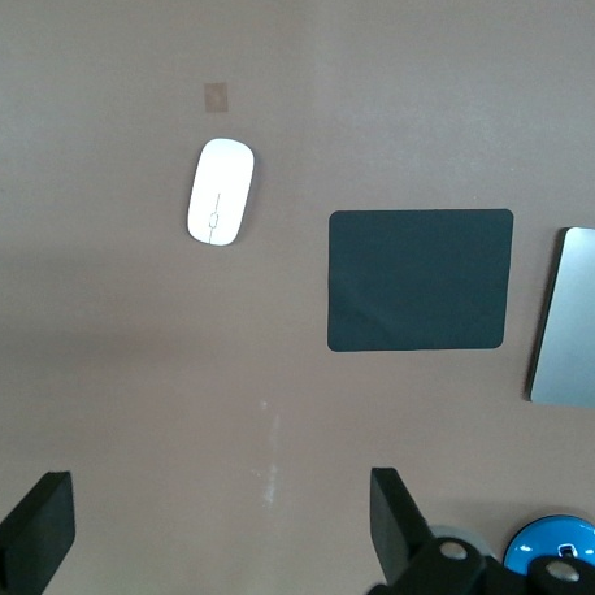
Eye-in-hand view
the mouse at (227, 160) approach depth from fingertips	15 inches.
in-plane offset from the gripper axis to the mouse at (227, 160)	Left: 1 inch, then up: 7 inches.
